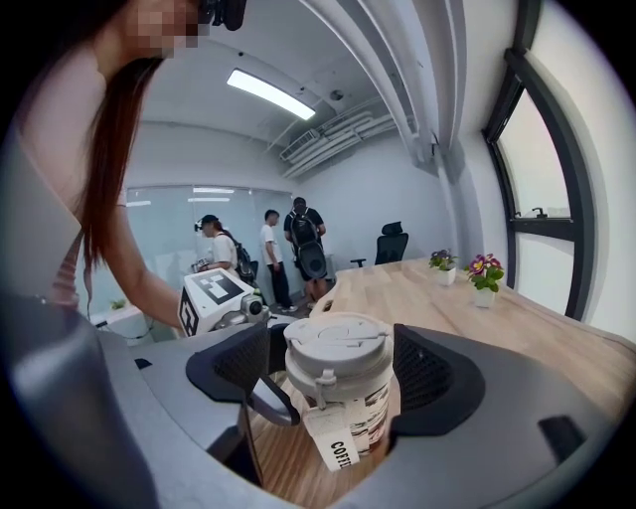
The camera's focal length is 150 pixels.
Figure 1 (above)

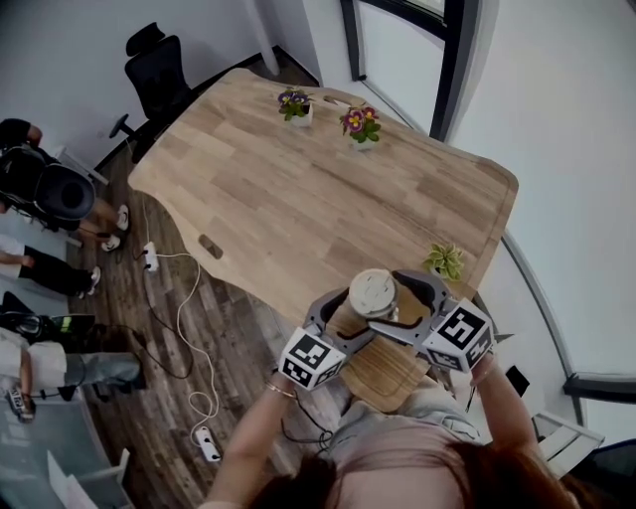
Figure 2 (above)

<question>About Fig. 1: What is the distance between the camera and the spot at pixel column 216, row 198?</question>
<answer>Estimated at 2.30 meters.</answer>
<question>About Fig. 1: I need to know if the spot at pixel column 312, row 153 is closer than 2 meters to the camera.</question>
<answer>no</answer>
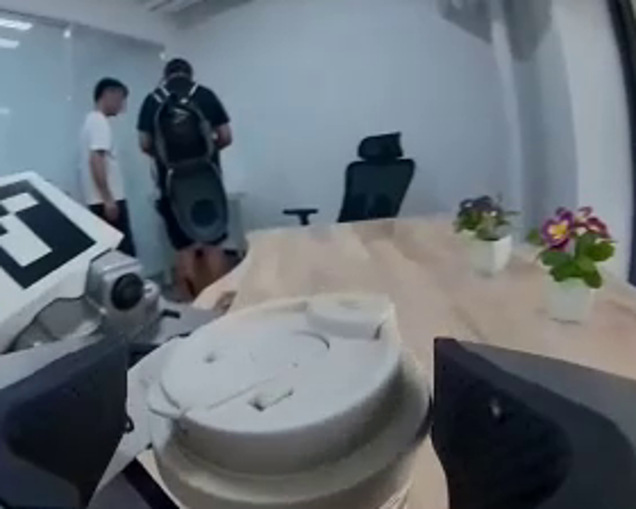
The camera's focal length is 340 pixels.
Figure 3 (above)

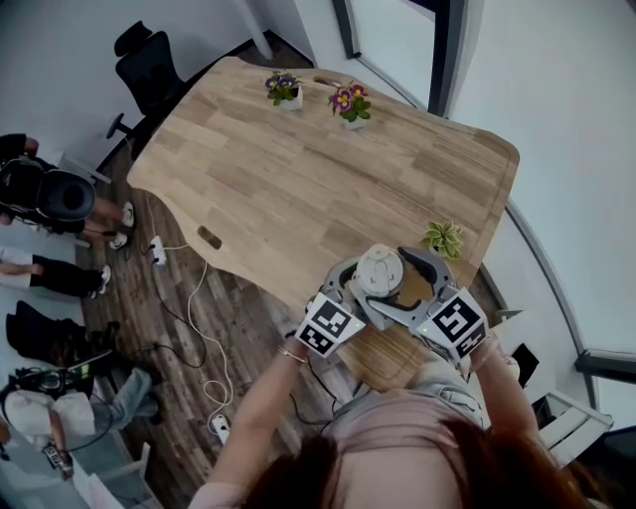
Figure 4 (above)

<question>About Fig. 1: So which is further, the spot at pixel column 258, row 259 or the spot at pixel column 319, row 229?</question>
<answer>The spot at pixel column 258, row 259 is farther.</answer>
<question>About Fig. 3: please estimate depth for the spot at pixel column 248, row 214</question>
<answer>The depth is 3.41 meters.</answer>
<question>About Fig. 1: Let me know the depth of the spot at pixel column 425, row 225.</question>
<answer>The depth is 2.21 meters.</answer>
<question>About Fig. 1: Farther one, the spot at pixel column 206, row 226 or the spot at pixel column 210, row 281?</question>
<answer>It would be the spot at pixel column 206, row 226.</answer>
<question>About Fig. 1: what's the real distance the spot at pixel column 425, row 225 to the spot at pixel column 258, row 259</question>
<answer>I'd say 3.20 meters.</answer>
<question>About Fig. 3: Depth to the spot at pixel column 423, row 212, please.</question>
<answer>It's roughly 2.73 meters from the lens.</answer>
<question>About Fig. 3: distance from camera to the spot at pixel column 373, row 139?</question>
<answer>Approximately 2.18 meters.</answer>
